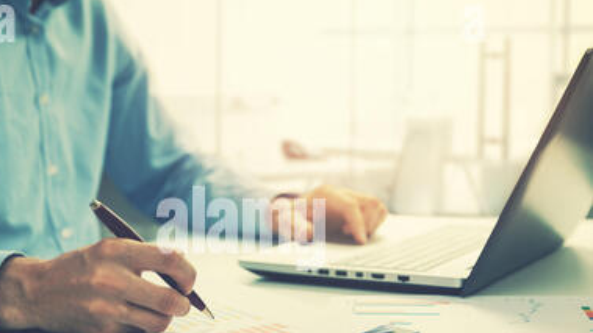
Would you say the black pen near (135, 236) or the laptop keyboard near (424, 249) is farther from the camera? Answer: The laptop keyboard.
